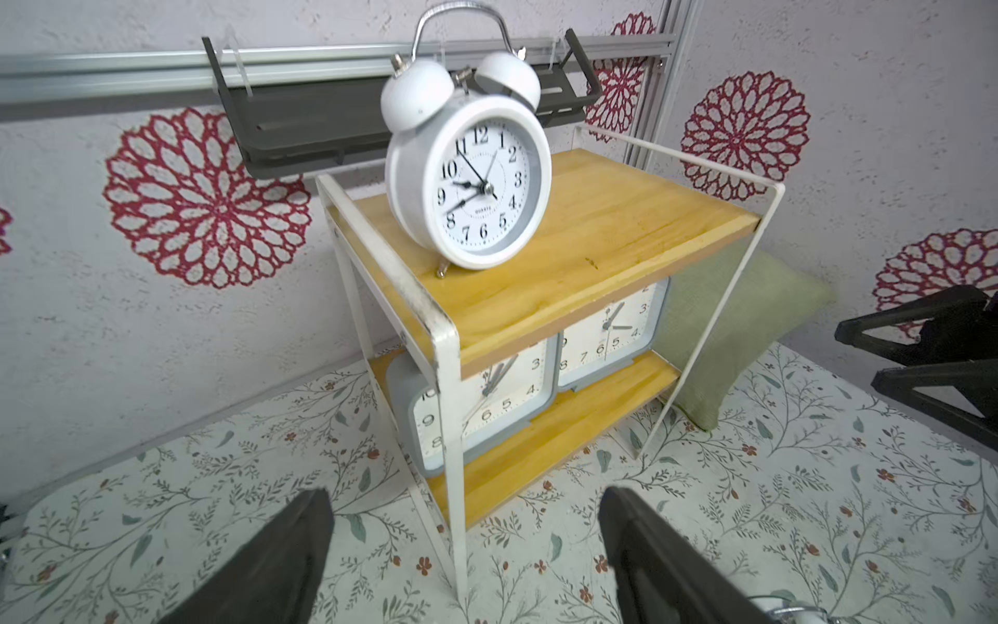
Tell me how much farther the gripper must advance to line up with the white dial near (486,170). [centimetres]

13.4 centimetres ahead.

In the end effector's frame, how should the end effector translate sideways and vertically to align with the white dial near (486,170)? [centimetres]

Go 0.6 centimetres to the right and 6.6 centimetres up.

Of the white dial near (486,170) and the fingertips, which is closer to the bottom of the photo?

The fingertips are closer to the bottom edge than the white dial near (486,170).

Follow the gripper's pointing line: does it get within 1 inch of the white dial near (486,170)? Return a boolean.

False

